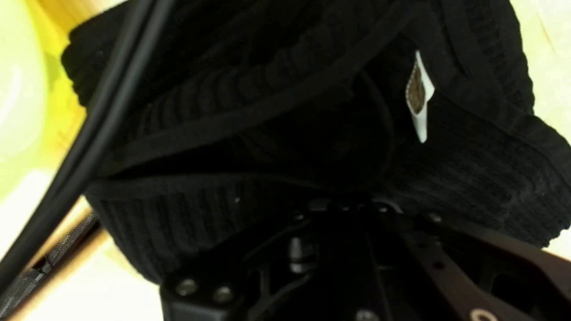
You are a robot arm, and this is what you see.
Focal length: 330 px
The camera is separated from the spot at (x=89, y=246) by 17.6 cm.
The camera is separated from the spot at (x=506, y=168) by 15.8 cm.
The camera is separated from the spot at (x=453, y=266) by 8.8 cm.
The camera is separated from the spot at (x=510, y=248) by 10.2 cm.
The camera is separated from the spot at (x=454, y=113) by 16.5 cm.
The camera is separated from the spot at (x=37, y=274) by 17.4 cm.
